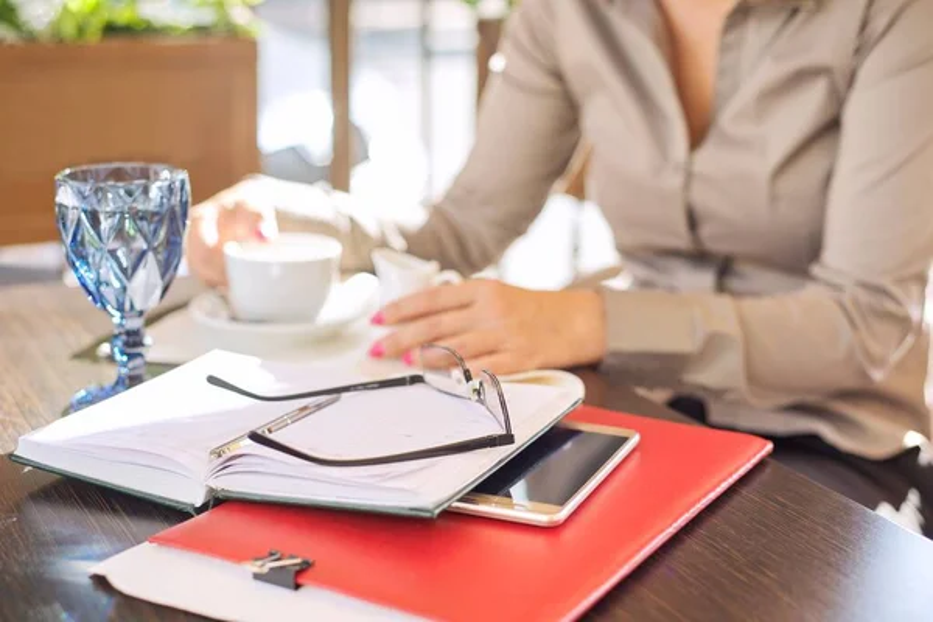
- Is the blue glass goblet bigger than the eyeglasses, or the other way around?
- The eyeglasses
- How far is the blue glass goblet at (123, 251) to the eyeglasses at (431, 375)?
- About 21.9 centimeters
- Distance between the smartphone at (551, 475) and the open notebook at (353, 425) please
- About 10.9 centimeters
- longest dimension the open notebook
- About 30.0 centimeters
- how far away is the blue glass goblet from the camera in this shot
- About 109.5 centimeters
